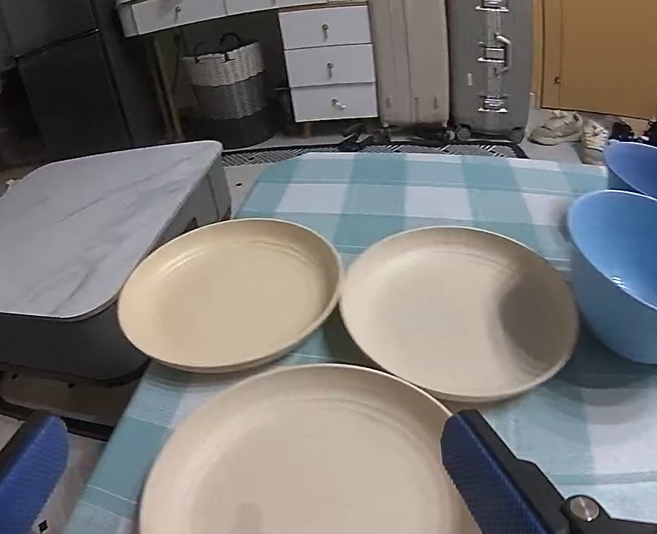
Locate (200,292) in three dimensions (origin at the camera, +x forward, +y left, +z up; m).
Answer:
(0.403, 0.119, -0.023)

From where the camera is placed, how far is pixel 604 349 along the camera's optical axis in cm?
32.0

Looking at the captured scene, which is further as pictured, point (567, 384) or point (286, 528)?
point (567, 384)

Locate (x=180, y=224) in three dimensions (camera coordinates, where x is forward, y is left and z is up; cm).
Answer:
(75.5, 26.0, 7.7)

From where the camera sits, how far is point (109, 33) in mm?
1564

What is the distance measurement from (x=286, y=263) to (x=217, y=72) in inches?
59.78

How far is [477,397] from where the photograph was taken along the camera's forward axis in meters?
0.276

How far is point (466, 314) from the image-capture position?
365mm

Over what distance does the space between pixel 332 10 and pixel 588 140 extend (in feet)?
3.771

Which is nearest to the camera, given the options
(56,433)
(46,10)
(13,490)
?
(13,490)

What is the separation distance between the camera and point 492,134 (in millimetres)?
1768

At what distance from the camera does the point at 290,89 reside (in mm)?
1788

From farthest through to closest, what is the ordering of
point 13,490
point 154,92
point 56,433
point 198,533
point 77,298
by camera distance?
point 154,92 → point 77,298 → point 198,533 → point 56,433 → point 13,490

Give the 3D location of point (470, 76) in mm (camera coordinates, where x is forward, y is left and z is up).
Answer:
(1619, -590, 757)

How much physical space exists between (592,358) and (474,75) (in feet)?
5.193

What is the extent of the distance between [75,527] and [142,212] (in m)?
0.609

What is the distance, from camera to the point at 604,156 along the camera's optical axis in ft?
1.346

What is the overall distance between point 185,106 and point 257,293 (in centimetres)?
180.5

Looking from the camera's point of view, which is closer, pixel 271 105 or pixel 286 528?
pixel 286 528

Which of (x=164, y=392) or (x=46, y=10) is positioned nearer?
(x=164, y=392)

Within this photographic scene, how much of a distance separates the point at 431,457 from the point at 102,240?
631 mm

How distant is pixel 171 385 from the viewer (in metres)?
0.322

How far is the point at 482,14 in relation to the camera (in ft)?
4.766
